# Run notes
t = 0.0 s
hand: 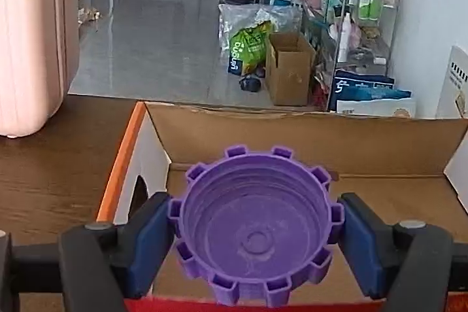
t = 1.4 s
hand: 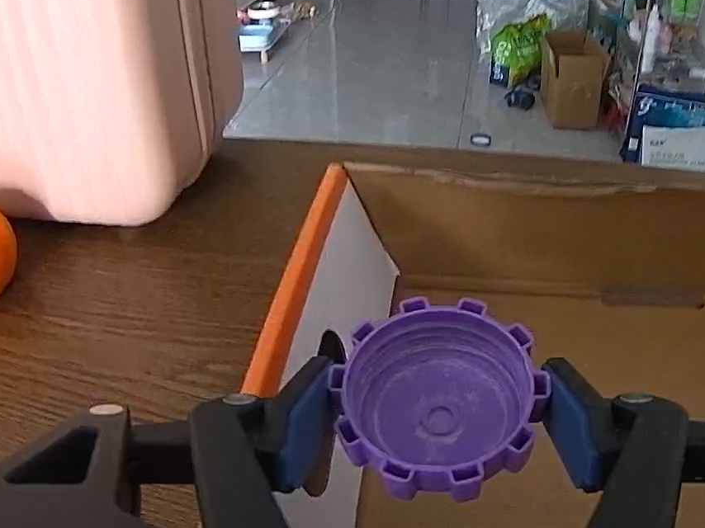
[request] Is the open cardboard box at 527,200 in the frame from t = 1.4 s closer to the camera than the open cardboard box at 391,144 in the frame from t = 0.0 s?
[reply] Yes.
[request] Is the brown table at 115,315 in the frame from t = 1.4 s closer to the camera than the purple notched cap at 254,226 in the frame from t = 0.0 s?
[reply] No.
